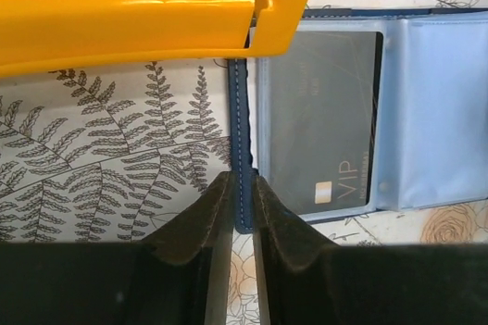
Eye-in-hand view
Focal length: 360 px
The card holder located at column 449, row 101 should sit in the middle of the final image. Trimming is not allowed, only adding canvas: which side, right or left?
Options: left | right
right
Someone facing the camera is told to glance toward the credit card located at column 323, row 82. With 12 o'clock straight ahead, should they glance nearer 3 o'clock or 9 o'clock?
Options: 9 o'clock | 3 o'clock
9 o'clock
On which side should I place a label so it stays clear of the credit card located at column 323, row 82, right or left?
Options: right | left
left
